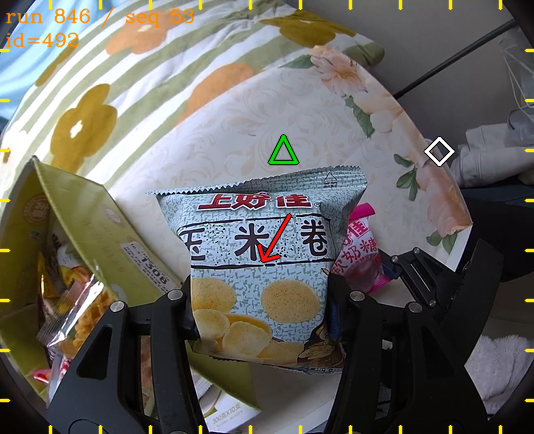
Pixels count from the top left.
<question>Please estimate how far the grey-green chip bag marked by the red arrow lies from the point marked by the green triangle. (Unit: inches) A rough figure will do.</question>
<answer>7</answer>
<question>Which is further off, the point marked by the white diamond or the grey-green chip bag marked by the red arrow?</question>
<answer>point marked by the white diamond</answer>
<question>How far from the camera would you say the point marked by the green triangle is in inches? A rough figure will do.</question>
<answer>9</answer>
